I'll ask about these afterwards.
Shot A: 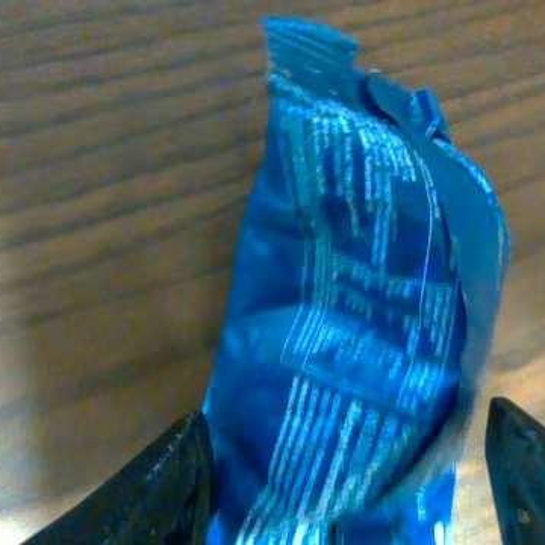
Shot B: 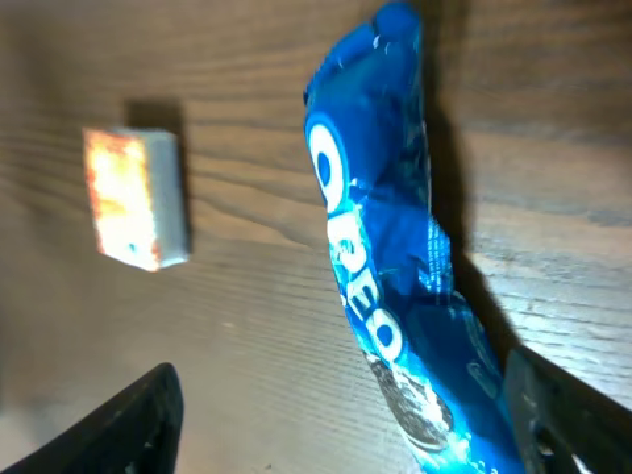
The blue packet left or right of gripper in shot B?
Right.
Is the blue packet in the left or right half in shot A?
Right.
